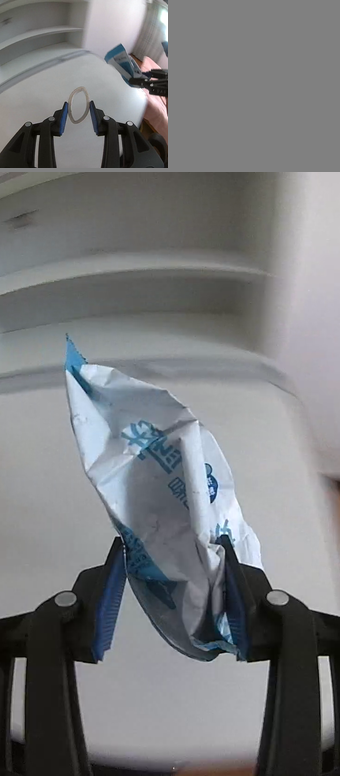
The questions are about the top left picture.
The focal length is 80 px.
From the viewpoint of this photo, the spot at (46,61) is 0.312 metres away.
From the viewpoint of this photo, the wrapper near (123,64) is 0.158 metres away.
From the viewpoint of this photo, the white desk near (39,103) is 0.191 metres away.
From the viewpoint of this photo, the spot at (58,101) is 0.209 metres away.
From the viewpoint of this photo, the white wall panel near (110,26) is 0.735 metres away.
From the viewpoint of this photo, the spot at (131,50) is 2.119 metres away.
